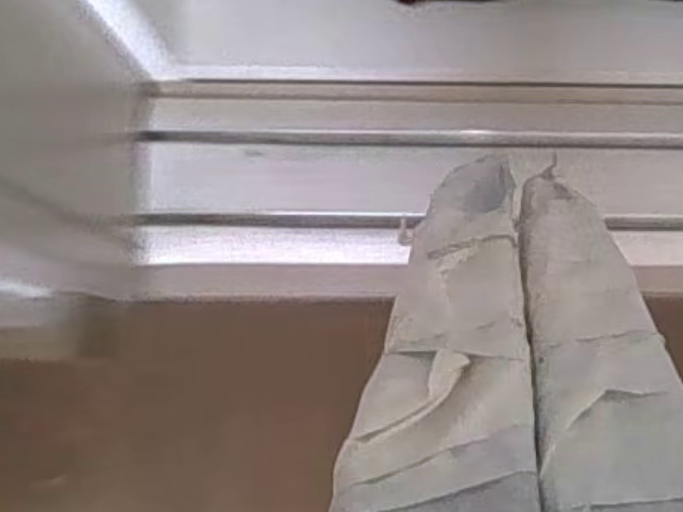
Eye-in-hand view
Comparing how far pixel (57,201) and pixel (35,358) are from the camera, the nearer is pixel (57,201).
The estimated distance from pixel (35,358) to pixel (239,185) is 16.2 cm.
Taking depth into account, pixel (128,473) and pixel (57,201) are 22.1 cm apart.
Pixel (428,116) is at a depth of 50.2 cm.
In camera coordinates, pixel (128,473) has a depth of 55.3 cm.
distance from pixel (297,341) to pixel (228,165) is roughly 11.5 cm
